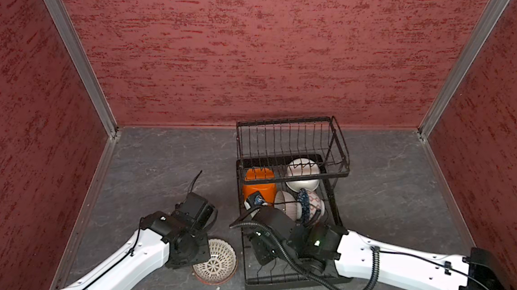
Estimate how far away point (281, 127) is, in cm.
89.7
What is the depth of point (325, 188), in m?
1.033
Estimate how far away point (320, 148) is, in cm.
92.0
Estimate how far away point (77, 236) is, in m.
1.004
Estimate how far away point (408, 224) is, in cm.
99.2
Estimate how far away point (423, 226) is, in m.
0.989
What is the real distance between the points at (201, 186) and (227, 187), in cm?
8.4
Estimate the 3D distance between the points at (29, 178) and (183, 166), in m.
0.443
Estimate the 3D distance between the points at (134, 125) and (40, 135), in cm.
42.1
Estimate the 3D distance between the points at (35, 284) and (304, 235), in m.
0.730
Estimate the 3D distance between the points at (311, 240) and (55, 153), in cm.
76.7
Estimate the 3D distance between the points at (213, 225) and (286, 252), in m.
0.208
